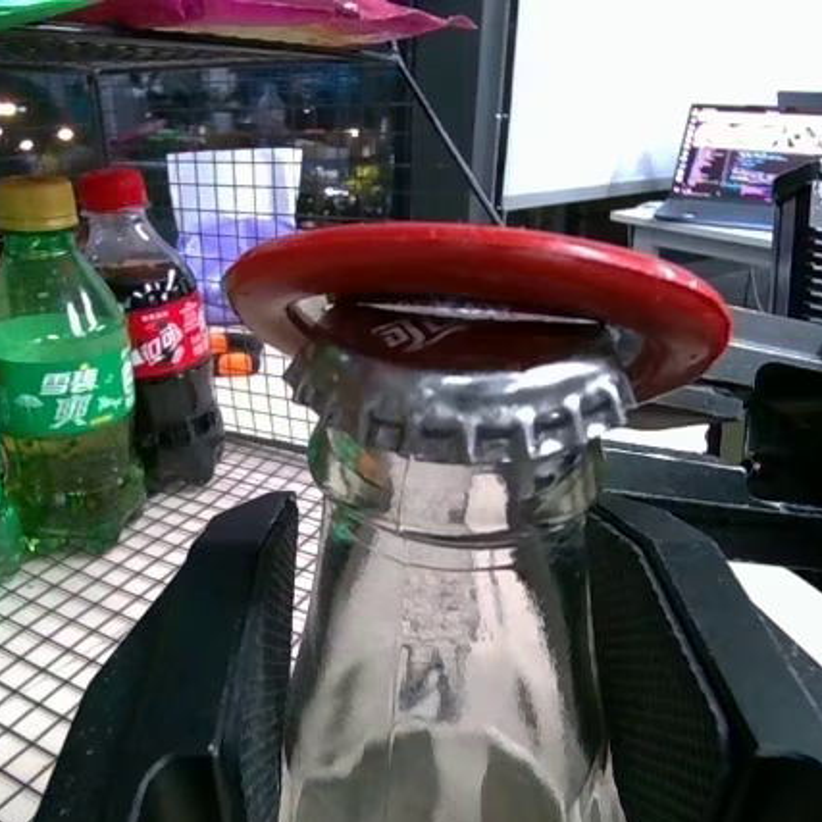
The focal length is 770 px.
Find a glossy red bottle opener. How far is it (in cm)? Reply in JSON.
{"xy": [545, 274], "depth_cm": 6.6}
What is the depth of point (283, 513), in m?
0.100
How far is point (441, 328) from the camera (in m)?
0.074
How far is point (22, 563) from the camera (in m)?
0.331
